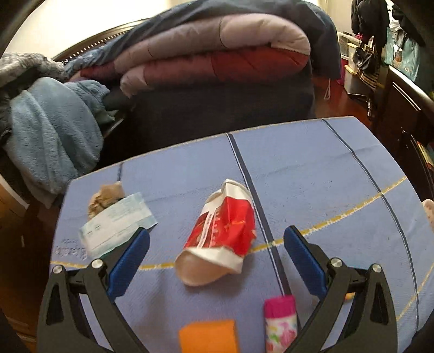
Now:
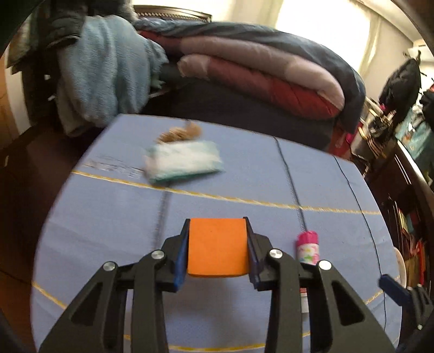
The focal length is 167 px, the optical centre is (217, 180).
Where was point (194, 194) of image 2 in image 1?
hidden
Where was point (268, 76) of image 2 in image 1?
[207, 54]
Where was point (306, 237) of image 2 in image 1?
[271, 308]
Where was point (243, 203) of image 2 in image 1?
hidden
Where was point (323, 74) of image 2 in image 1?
[267, 21]
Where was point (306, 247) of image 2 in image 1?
[271, 323]
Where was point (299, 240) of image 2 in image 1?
[264, 310]
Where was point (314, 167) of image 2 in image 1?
[295, 154]
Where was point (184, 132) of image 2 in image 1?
[101, 198]
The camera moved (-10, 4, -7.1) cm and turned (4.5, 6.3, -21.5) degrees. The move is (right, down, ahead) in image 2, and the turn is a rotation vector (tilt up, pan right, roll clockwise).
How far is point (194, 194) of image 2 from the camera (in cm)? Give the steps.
In image 1: hidden, so can't triangulate
Estimated depth ≈ 18.5 cm
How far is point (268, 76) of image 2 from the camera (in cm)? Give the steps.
In image 1: (207, 54)
Lens distortion: too large to triangulate
Estimated depth ≈ 39.2 cm
